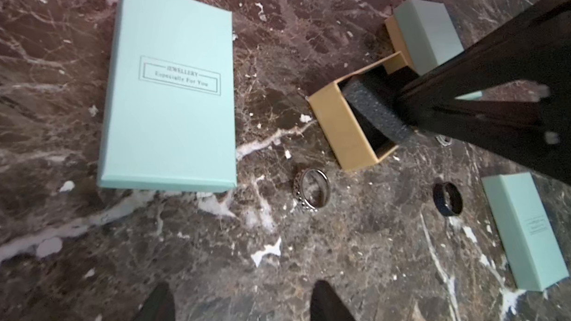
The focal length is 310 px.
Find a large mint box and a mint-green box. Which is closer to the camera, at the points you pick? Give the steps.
Large mint box: at (169, 131), depth: about 12.0 cm
Mint-green box: at (534, 255), depth: about 23.7 cm
Comparison: 12.0 < 23.7
Closer: large mint box
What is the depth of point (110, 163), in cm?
10.7
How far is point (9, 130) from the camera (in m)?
0.120
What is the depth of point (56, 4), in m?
0.143
